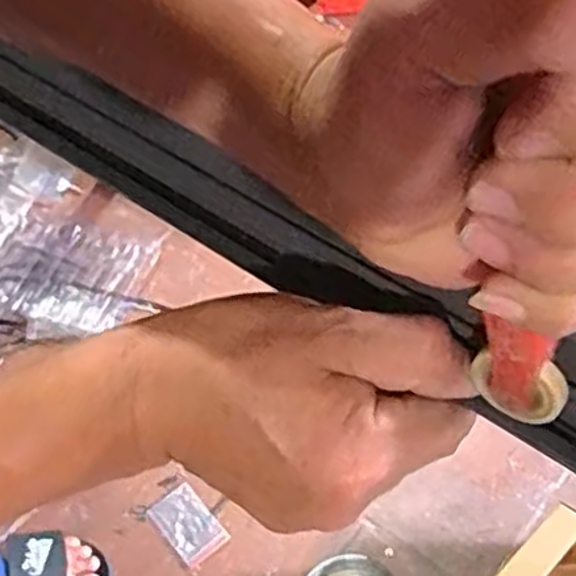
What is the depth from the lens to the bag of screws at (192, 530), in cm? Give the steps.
Opposite edges: (163, 494), (212, 555)
True size across the line of sight ~ 11.2 cm
Size in the image = sqrt((212 - 163)**2 + (555 - 494)**2) = 78 px
Focal length ~ 810 px
Distance from the camera = focal length * true size / size in the image = 810 * 11.2 / 78 = 116.3 cm
